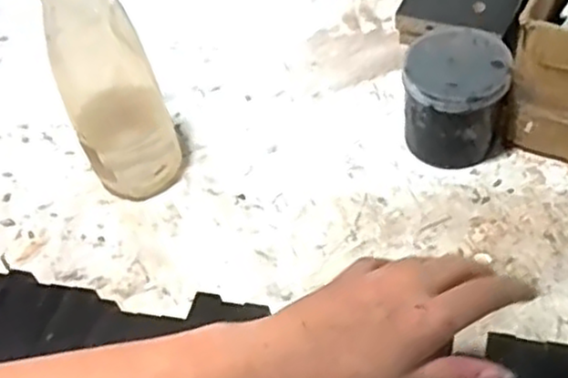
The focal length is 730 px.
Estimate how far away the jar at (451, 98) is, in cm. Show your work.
Edges: (456, 26), (456, 169)
Actual size ≈ 11.6 cm
Size in pixels = 169 − 26 = 143 px
Depth = focal length × actual size ÷ size in pixels = 730 × 11.6 ÷ 143 = 59.2 cm
